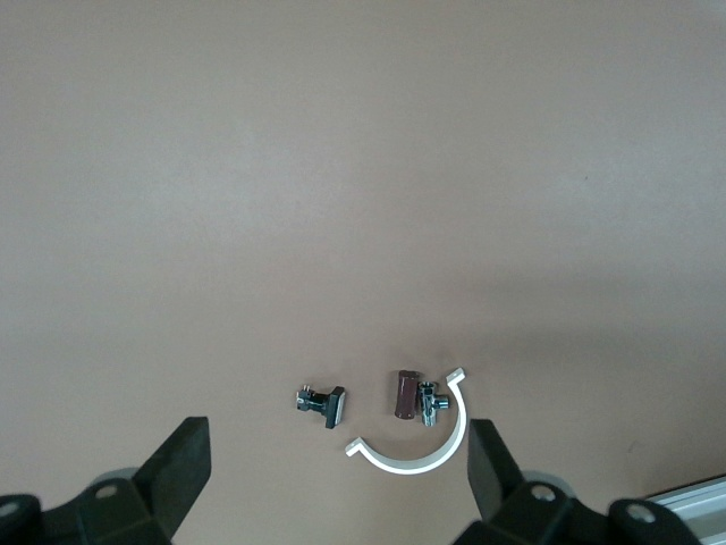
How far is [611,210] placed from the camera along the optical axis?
58.0cm

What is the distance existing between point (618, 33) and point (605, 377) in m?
0.453

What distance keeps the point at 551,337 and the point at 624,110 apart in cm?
31.2

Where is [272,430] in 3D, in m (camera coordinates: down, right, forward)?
(0.221, -0.135, 0.631)

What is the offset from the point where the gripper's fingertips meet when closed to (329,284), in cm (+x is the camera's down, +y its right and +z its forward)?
(-5.3, -4.0, 43.9)

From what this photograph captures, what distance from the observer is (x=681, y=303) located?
1.942 ft

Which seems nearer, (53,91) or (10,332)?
(53,91)

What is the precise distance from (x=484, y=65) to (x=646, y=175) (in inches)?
10.10

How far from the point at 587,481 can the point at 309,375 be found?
0.427 m

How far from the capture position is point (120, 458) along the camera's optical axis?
0.644 metres

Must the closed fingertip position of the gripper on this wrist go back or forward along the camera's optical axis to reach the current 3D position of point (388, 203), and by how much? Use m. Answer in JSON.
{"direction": "forward", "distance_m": 0.424}

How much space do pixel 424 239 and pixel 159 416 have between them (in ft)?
1.501

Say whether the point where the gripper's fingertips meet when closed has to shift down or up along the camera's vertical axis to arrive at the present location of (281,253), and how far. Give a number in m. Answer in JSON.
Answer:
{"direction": "up", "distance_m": 0.094}

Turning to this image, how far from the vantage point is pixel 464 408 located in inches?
23.20

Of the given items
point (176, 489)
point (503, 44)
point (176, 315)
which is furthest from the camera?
point (176, 315)

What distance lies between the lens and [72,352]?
62.6cm

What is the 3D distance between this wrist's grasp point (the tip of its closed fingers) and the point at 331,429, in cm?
49.1

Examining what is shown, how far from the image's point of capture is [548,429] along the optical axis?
61.8cm

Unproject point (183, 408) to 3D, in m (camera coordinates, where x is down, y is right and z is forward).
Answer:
(0.189, -0.265, 0.631)

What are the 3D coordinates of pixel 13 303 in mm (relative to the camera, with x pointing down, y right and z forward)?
(37, -503, 620)

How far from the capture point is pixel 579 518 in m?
0.101

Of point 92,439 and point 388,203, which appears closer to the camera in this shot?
point 388,203

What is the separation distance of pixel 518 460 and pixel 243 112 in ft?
2.013

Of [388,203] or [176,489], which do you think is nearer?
[176,489]

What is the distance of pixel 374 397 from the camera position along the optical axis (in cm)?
62.1

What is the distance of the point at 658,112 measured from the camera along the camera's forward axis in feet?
1.850

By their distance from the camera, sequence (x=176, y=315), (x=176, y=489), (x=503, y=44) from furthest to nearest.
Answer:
(x=176, y=315)
(x=503, y=44)
(x=176, y=489)
